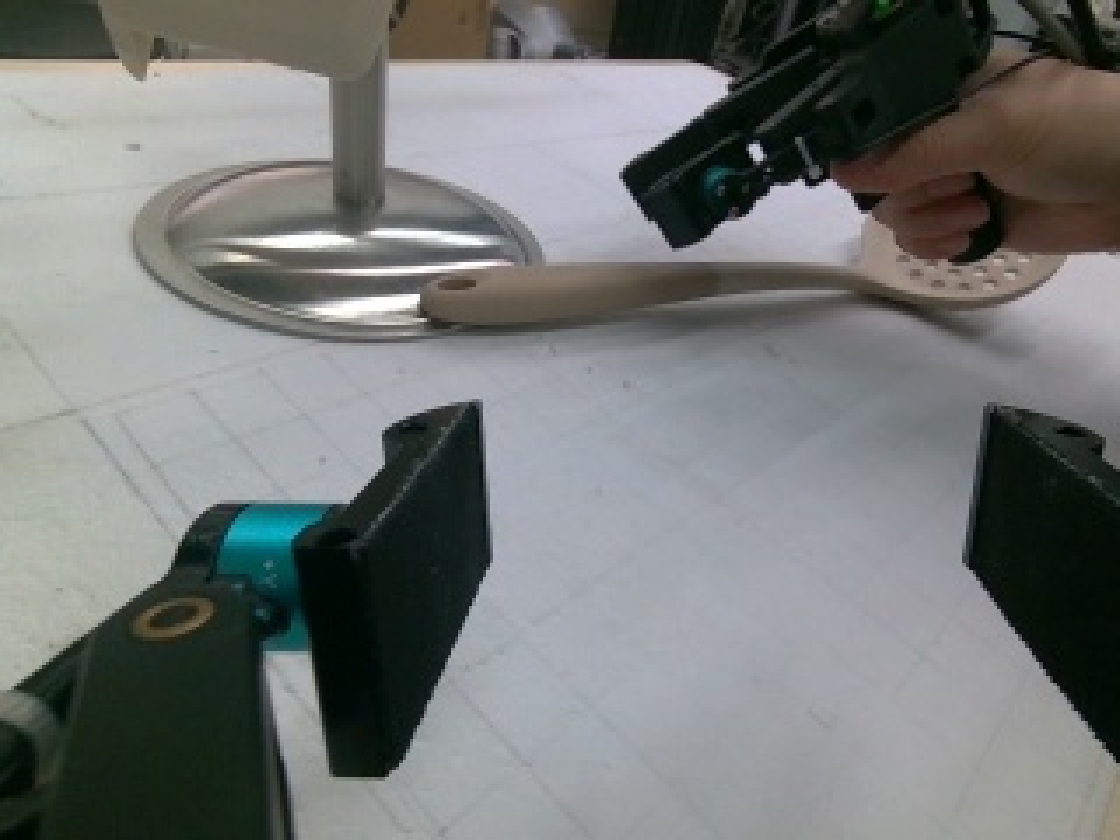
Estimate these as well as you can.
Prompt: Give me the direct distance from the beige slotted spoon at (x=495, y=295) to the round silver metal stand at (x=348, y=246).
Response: 68 millimetres

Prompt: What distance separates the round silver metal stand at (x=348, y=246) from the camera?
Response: 289 millimetres

